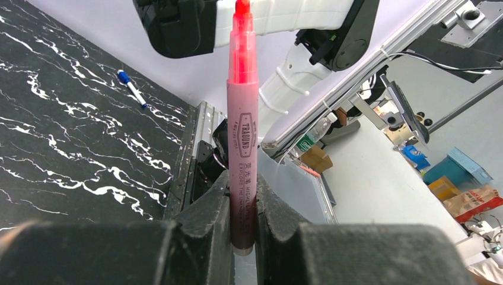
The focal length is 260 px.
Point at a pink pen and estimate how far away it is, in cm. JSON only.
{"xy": [243, 76], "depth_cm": 8.9}
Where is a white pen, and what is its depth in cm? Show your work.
Location: (123, 76)
Edge pixels: (117, 70), (146, 105)
Size in pixels = √((146 − 117)² + (105 − 70)²) = 45 px
Physical size ≈ 10.8 cm
Distance = focal length × physical size / size in pixels = 260 × 10.8 / 45 = 62.4 cm
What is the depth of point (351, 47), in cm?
35.9
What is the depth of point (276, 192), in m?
0.744
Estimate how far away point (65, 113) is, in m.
0.431
